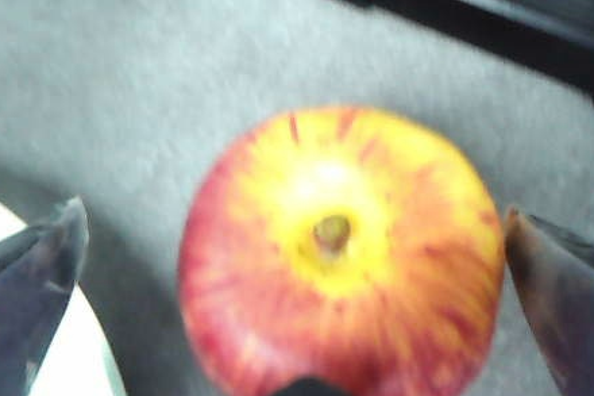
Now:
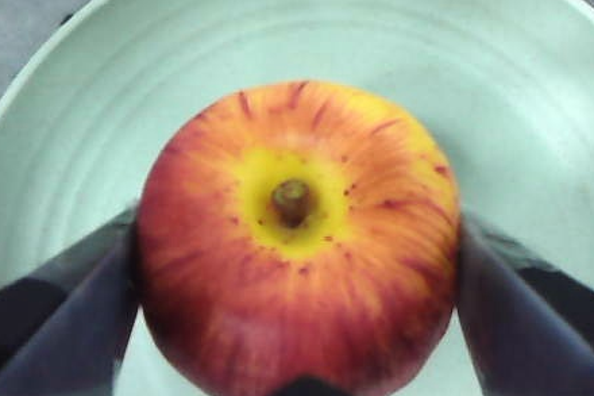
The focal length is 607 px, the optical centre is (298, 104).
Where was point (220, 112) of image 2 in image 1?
moved
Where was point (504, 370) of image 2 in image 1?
on the gripper
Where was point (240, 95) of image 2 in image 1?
moved
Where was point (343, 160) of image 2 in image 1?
moved
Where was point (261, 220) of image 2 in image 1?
moved
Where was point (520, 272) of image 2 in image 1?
on the gripper
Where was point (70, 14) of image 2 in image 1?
out of view
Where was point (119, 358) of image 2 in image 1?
on the gripper
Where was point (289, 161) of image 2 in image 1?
moved
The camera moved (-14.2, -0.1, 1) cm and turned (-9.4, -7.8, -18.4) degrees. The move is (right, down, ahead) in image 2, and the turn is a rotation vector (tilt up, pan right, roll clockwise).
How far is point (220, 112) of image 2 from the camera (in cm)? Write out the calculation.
In image 1: it moved, so can't triangulate
Depth ≈ 12.2 cm
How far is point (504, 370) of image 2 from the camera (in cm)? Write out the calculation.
In image 1: it moves with the camera, so can't triangulate
Depth ≈ 10.2 cm
